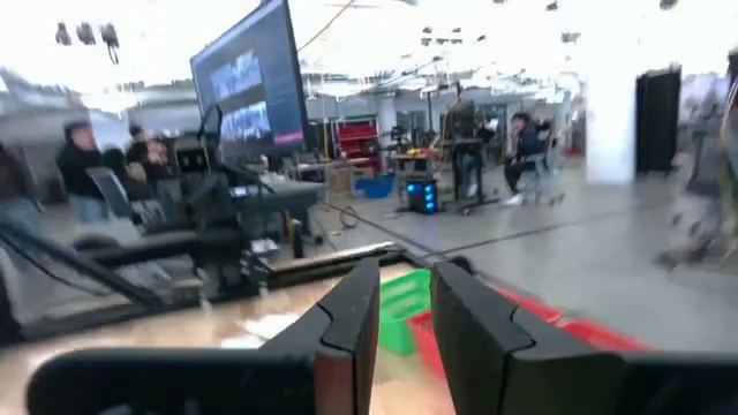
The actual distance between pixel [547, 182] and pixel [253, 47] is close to 4.99 metres.
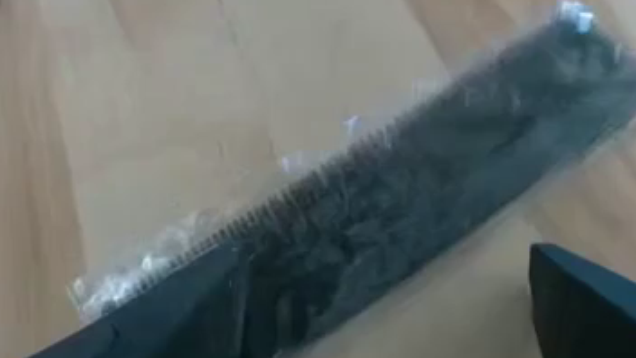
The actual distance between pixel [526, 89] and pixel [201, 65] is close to 0.08 metres.
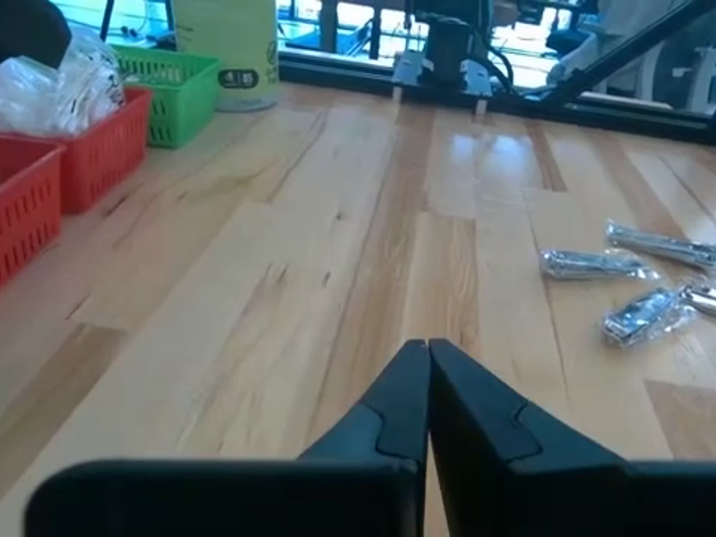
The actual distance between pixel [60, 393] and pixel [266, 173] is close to 0.24 metres.
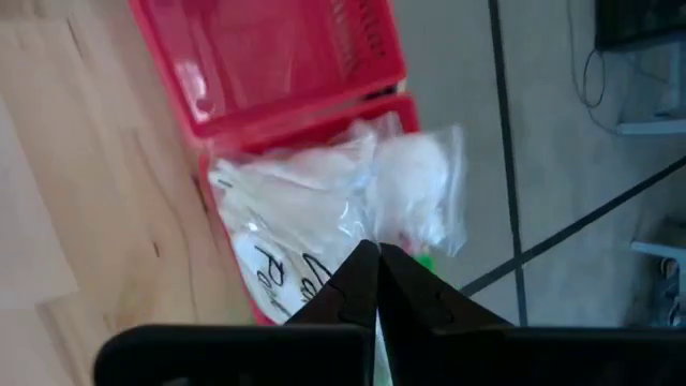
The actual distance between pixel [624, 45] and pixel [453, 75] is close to 1.35 metres.
